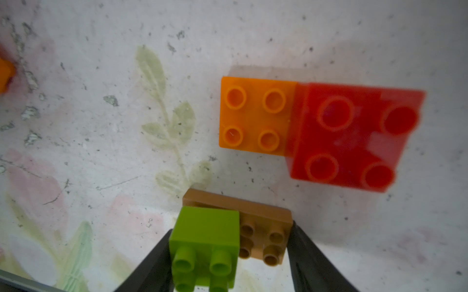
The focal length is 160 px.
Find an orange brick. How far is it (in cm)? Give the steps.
Location: (255, 116)
Edge pixels: (254, 151), (260, 79)
Size in pixels = sqrt((260 - 254)^2 + (151 - 79)^2) = 72 px
Actual size: about 3.0 cm
Distance from the camera = focal length * actual size / size in pixels = 160 * 3.0 / 72 = 6.7 cm
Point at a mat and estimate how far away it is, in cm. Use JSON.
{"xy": [101, 75], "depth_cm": 9.4}
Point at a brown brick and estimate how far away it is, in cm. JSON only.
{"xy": [266, 242], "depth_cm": 9.4}
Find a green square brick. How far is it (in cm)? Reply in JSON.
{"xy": [205, 235], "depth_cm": 7.5}
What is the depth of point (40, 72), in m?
0.101
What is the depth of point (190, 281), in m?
0.077
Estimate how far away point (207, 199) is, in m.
0.098
